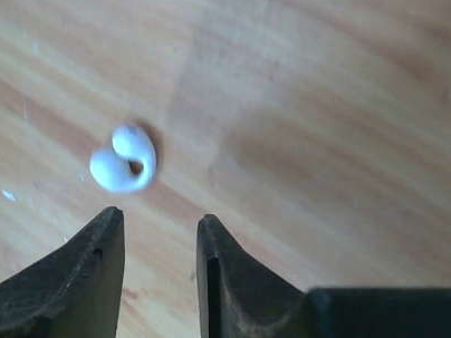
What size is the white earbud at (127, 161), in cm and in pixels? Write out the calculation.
Actual size: about 2.8 cm
Edge pixels: (103, 188), (150, 138)
Size in pixels = sqrt((150 - 103)^2 + (188 - 138)^2) = 69 px
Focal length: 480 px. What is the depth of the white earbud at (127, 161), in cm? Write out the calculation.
Distance from the camera = focal length * actual size / size in pixels = 480 * 2.8 / 69 = 19.5 cm
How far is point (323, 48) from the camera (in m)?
0.14
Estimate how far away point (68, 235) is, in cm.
23.1
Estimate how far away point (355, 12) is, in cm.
13.2
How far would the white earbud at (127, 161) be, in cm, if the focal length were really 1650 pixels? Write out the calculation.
Distance from the camera = focal length * actual size / size in pixels = 1650 * 2.8 / 69 = 67.0 cm
